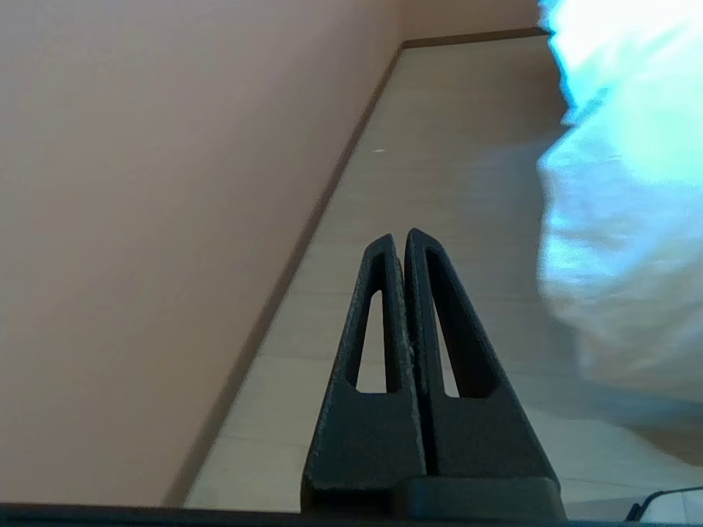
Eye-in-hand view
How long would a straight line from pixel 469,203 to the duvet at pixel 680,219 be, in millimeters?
~882 mm
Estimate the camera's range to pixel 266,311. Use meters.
~1.114 m
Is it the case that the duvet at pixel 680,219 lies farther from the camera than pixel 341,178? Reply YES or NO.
NO
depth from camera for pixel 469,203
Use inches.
~52.8 in
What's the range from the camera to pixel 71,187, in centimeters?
~60.8 cm
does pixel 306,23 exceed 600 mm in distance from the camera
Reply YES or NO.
YES
